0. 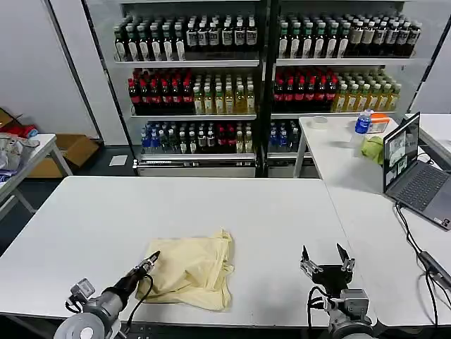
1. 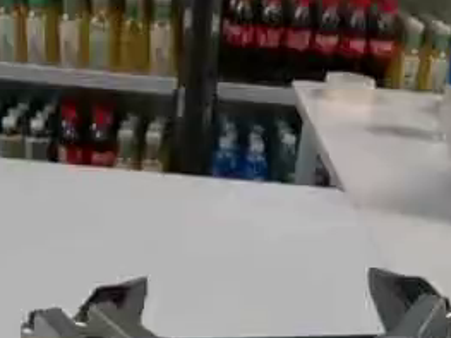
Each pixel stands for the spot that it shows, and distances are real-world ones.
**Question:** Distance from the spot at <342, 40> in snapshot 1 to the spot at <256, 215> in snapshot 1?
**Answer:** 0.91 m

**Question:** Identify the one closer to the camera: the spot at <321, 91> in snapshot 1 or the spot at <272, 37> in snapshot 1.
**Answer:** the spot at <321, 91> in snapshot 1

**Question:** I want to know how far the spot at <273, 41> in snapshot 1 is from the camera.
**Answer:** 1.39 m

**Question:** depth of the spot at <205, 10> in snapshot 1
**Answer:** 1.24 m

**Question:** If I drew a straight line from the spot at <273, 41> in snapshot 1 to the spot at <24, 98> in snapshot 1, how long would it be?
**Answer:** 0.72 m

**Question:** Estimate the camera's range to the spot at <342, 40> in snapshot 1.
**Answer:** 1.39 m

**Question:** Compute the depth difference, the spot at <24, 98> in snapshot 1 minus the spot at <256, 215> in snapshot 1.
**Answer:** 1.01 m

